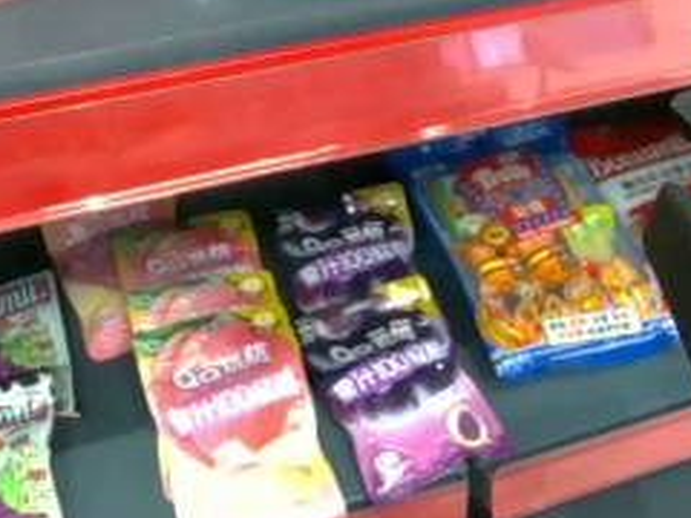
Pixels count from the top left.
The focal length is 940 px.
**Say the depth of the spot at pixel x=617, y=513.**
112.6 centimeters

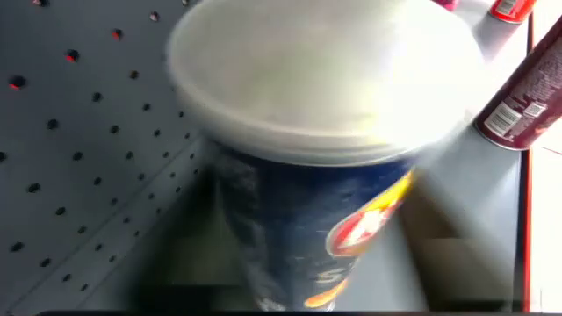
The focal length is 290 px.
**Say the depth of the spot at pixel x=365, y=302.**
23.3 centimeters

